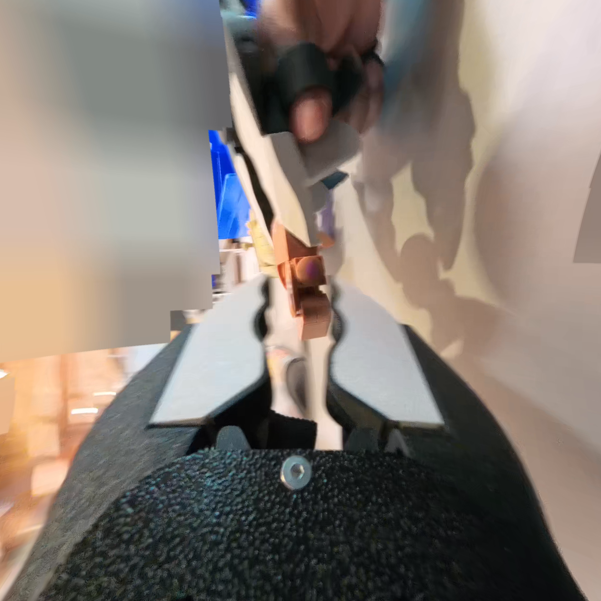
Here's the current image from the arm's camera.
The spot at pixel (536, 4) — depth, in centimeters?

Approx. 11.2 cm

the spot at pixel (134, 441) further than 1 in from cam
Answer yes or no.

Yes

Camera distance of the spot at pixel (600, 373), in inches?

Approx. 4.0 in

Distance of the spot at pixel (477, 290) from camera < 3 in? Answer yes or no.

No

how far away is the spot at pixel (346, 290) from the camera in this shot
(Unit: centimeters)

Approx. 11.3 cm

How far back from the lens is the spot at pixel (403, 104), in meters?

Approx. 0.182 m

